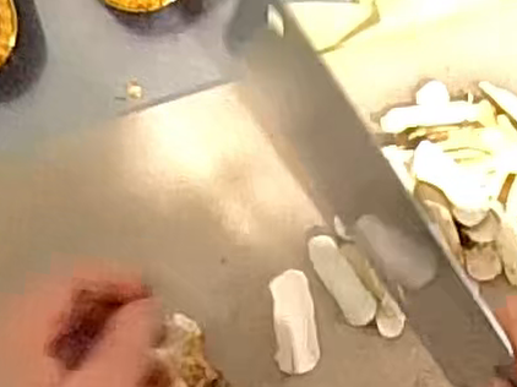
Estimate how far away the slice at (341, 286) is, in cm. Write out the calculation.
Edge pixels: (311, 236), (370, 324)
Physical size ≈ 4.9 cm
Size in the image = √((370 - 311)² + (324 - 236)²) = 106 px
Focal length ≈ 840 px
Depth = focal length × physical size / size in the image = 840 × 4.9 / 106 = 38.8 cm
